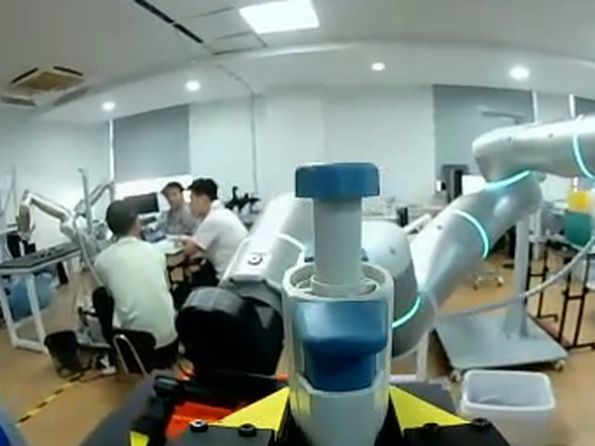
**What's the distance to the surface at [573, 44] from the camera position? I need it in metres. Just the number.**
2.80

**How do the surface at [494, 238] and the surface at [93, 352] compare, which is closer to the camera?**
surface at [494, 238]

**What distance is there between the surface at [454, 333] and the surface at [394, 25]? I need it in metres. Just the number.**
2.80

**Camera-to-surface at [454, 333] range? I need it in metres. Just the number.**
2.30

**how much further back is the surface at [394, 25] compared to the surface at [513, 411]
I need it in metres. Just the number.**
1.94

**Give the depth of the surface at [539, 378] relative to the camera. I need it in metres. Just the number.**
1.35

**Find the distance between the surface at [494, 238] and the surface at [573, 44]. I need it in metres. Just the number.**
3.95

